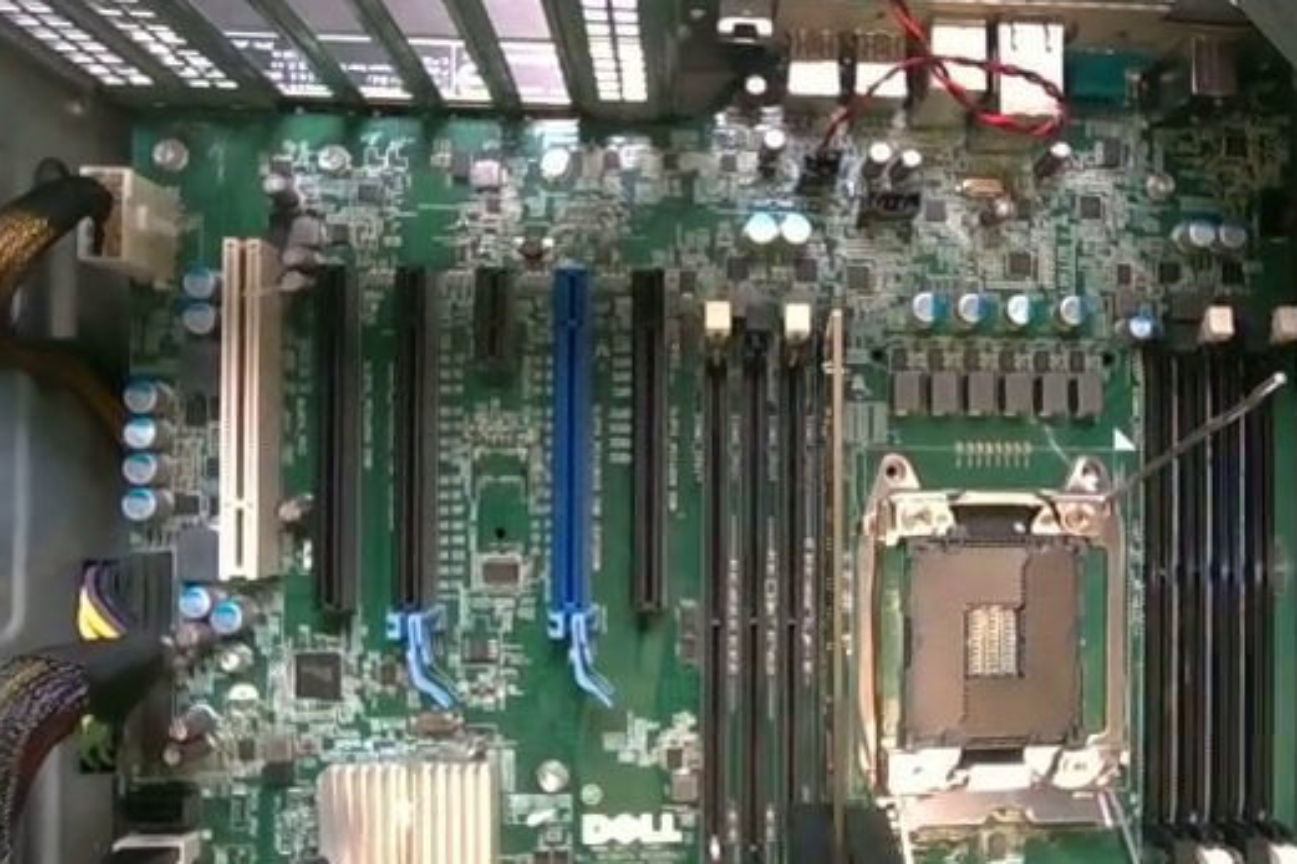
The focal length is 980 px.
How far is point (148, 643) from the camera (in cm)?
20.6
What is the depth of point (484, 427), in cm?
26.5
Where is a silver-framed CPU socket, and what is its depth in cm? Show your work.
Pixel: (992, 643)
Edges: (989, 492), (994, 813)
Apparent size = sqrt((994 - 989)^2 + (813 - 492)^2) = 321 px
Real size: about 8.8 cm
Depth = focal length * real size / apparent size = 980 * 8.8 / 321 = 26.9 cm
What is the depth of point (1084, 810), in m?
0.266
